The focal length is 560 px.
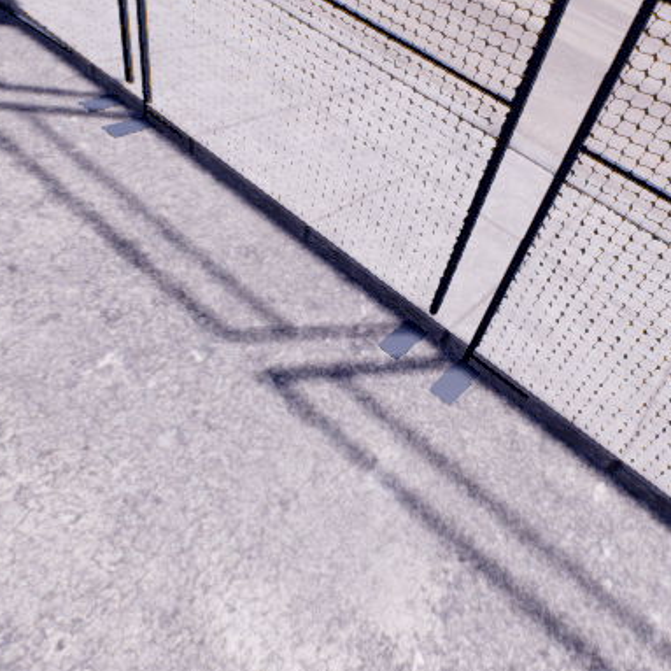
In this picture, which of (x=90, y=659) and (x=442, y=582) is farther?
(x=442, y=582)

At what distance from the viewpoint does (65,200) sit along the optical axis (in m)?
3.92

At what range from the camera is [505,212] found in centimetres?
445

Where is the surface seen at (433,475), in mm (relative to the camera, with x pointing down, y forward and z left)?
(731, 2989, -540)

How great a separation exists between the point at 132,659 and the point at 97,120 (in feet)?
12.4

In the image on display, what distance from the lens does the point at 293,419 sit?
3.10 m

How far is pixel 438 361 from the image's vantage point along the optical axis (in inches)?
138

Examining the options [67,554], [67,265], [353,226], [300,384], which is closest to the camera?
[67,554]

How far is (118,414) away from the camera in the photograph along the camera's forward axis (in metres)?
2.99

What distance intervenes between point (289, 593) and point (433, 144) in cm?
390

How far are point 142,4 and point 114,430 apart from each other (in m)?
2.99

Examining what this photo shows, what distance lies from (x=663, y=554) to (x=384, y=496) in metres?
1.54

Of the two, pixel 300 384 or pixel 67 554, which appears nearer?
pixel 67 554

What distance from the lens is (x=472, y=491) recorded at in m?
2.96

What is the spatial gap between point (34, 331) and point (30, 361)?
0.20 m

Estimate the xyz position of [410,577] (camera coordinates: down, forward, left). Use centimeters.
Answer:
(110, 265, -37)

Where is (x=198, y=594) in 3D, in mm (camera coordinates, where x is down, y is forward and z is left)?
(1048, 2512, 529)

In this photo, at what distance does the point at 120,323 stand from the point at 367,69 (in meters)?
3.96

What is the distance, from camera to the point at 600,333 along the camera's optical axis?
368 cm

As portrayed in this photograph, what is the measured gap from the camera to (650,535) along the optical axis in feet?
9.59

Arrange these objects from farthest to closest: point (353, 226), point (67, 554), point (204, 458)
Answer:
point (353, 226) → point (204, 458) → point (67, 554)

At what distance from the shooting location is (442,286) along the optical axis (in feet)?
11.0

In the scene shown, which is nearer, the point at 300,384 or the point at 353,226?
the point at 300,384
